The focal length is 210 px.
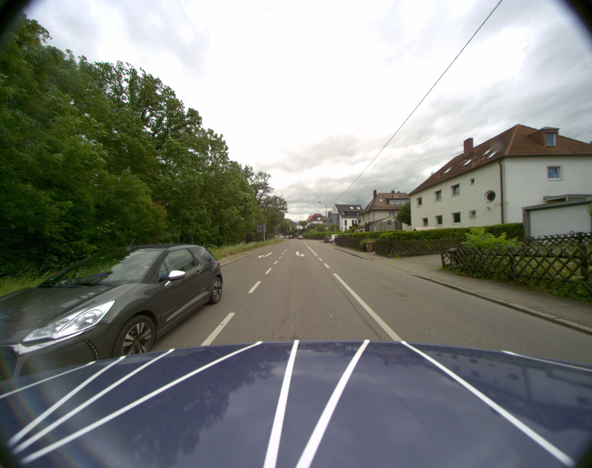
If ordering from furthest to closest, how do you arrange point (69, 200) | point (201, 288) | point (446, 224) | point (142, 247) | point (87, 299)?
point (446, 224), point (142, 247), point (69, 200), point (201, 288), point (87, 299)

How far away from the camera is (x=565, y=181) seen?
1593 centimetres

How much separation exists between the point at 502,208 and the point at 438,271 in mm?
12680

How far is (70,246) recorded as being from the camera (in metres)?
10.1

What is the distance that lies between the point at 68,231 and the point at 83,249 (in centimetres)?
171

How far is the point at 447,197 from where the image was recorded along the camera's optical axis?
72.6 feet

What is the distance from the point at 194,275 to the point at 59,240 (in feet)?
33.3

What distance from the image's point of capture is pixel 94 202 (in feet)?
34.6

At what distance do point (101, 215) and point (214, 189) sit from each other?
1523cm

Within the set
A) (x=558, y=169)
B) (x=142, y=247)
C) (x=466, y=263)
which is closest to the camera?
(x=466, y=263)

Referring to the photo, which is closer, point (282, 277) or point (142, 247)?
point (282, 277)

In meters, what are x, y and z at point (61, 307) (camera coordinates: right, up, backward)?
(-2.61, -0.78, -2.30)

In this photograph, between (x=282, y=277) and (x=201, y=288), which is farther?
(x=282, y=277)

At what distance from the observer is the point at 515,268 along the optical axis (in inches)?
263

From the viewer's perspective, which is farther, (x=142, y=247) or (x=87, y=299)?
(x=142, y=247)

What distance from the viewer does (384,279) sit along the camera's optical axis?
311 inches

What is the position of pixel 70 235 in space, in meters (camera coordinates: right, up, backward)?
(-11.08, 0.02, -10.14)

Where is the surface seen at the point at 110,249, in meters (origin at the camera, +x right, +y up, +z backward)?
(-10.73, -0.75, -11.98)

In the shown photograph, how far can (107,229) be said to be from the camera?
1135 centimetres

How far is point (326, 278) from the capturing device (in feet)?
26.3

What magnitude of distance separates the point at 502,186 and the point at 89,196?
27045mm

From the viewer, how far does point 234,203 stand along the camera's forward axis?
1100 inches

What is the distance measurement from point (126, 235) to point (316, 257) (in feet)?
40.0
